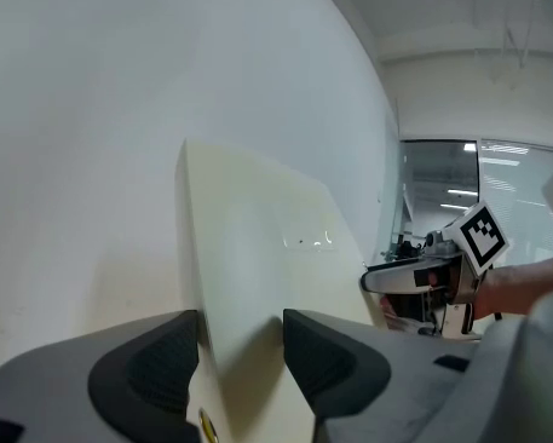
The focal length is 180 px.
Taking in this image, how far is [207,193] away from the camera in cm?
11.7

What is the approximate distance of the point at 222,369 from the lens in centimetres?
7.7

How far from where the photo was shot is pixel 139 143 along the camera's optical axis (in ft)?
0.785

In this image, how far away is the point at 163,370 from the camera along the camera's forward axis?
0.175 feet

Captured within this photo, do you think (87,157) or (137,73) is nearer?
(87,157)

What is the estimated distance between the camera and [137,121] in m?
0.228

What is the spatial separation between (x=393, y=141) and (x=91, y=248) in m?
2.344

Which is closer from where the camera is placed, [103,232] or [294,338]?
[294,338]

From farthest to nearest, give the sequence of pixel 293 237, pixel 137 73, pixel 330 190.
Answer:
pixel 330 190 > pixel 137 73 > pixel 293 237

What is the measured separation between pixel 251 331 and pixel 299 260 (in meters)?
0.064

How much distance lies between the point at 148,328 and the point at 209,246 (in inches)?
2.23

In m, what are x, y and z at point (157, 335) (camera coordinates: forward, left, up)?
(0.056, 0.045, -0.046)

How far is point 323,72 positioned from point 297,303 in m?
0.850

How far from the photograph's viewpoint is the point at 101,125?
186 mm

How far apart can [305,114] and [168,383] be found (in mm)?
676

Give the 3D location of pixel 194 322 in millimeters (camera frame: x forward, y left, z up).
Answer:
(85, 43, -56)

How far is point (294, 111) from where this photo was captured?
0.519 meters

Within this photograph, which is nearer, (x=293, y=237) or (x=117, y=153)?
(x=293, y=237)

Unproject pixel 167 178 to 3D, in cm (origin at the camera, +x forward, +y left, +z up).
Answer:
(28.6, 19.3, 7.9)

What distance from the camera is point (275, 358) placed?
0.319 ft

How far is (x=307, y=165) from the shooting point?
0.599m

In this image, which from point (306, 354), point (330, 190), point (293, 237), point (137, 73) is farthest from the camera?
point (330, 190)

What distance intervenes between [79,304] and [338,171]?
3.010 feet
